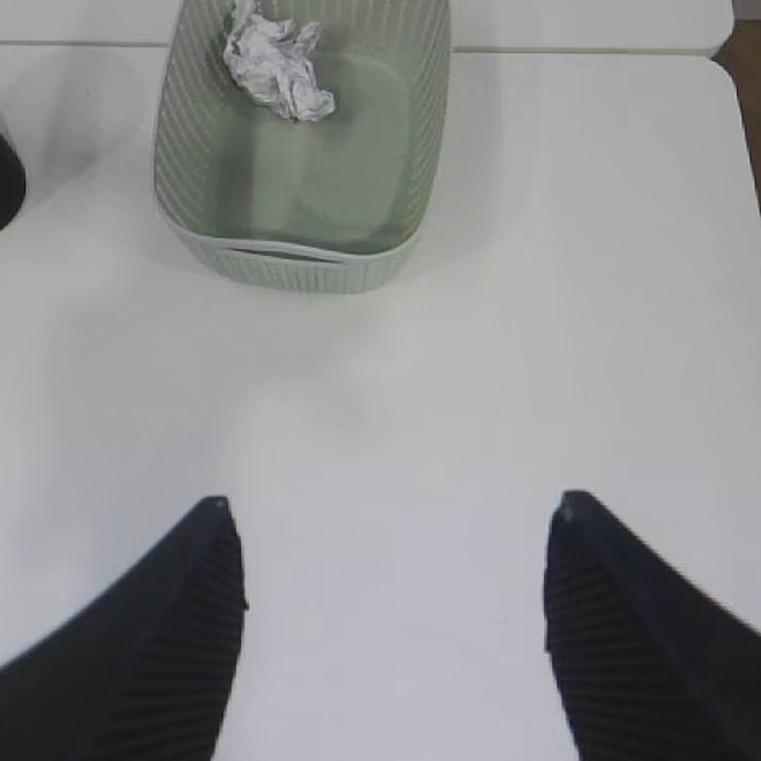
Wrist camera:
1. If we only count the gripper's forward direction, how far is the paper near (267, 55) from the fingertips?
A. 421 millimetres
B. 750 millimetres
A. 421 millimetres
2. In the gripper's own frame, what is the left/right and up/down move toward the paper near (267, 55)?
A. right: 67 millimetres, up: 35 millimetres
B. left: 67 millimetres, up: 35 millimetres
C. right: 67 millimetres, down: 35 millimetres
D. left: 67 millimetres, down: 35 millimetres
B. left: 67 millimetres, up: 35 millimetres
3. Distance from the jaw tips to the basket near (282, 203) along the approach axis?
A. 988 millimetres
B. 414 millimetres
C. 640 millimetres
B. 414 millimetres
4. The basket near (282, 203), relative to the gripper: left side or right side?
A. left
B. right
A. left
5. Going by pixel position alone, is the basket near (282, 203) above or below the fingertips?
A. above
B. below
A. above
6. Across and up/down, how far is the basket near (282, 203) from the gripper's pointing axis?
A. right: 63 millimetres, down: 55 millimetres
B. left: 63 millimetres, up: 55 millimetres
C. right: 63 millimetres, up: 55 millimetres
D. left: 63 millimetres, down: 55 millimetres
D. left: 63 millimetres, down: 55 millimetres
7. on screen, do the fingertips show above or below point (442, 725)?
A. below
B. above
B. above
